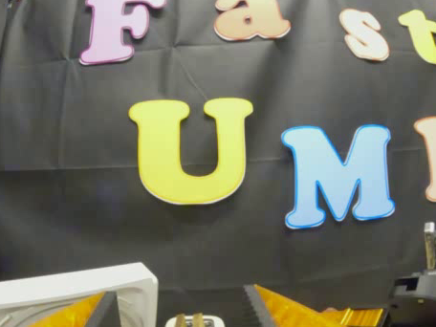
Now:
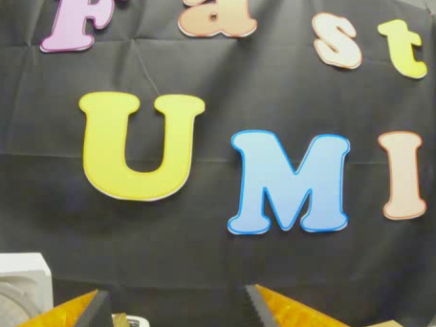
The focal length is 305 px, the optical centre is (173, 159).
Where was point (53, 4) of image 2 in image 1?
[85, 16]
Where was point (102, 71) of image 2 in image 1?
[147, 80]
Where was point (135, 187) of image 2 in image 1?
[193, 192]
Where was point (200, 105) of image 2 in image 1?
[248, 107]
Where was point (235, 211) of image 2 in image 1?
[291, 207]
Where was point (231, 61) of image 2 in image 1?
[271, 62]
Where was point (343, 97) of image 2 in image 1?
[378, 88]
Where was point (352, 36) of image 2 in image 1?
[377, 29]
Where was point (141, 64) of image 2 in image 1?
[185, 71]
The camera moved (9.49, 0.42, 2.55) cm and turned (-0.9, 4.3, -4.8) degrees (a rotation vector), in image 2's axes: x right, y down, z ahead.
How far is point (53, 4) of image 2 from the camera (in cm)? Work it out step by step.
Same point in image 1: (85, 16)
Lens distortion: too large to triangulate
Depth: about 95.4 cm
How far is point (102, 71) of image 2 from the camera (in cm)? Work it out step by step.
Same point in image 1: (147, 80)
Lens distortion: too large to triangulate
Depth: about 91.2 cm
